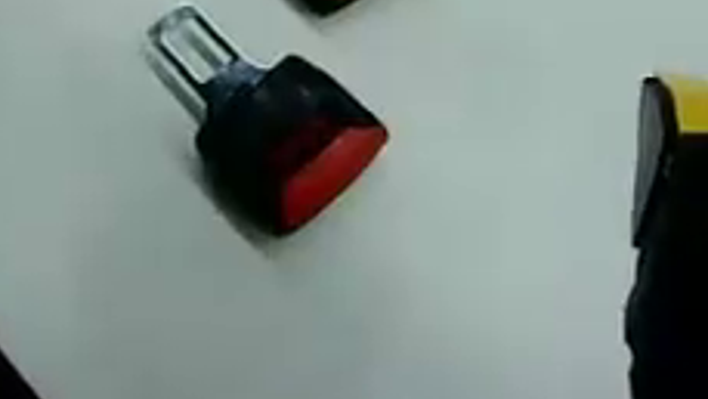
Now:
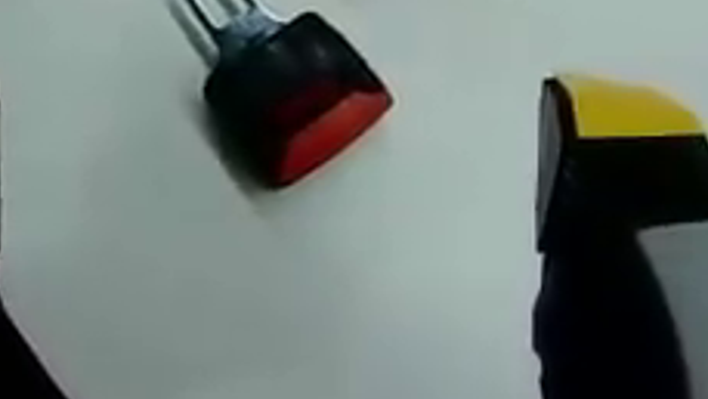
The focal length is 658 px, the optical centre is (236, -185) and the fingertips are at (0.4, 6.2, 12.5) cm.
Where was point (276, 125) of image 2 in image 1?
[272, 170]
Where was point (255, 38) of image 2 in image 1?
[240, 88]
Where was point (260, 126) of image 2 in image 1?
[256, 173]
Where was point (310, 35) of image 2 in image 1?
[295, 78]
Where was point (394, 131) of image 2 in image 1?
[393, 165]
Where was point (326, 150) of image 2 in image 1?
[327, 191]
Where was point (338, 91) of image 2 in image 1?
[331, 130]
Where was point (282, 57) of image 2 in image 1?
[270, 103]
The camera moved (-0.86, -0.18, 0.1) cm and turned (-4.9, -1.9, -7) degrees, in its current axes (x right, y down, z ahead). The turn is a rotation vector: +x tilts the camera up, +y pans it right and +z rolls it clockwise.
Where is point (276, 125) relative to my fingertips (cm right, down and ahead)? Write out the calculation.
In image 1: (272, 170)
Lens distortion: too large to triangulate
Depth ≈ 18.8 cm
Right of the camera ≈ 1.2 cm
Down from the camera ≈ 9.6 cm
Offset = (right, down, depth) - fingertips = (1.2, 9.6, 18.8) - (0.4, 6.2, 12.5) = (0.8, 3.4, 6.3) cm
Between the fingers? no
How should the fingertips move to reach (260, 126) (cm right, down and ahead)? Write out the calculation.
In image 1: (256, 173)
Lens distortion: too large to triangulate
Depth ≈ 18.9 cm
Right of the camera ≈ 0.7 cm
Down from the camera ≈ 9.7 cm
Offset = (right, down, depth) - fingertips = (0.7, 9.7, 18.9) - (0.4, 6.2, 12.5) = (0.3, 3.5, 6.4) cm
Between the fingers? no
